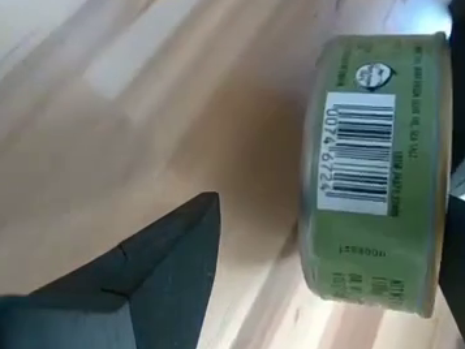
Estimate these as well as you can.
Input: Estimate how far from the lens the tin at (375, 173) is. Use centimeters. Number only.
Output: 9.0
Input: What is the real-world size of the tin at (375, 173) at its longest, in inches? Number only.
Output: 2.6
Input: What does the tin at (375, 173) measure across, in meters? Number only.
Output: 0.031
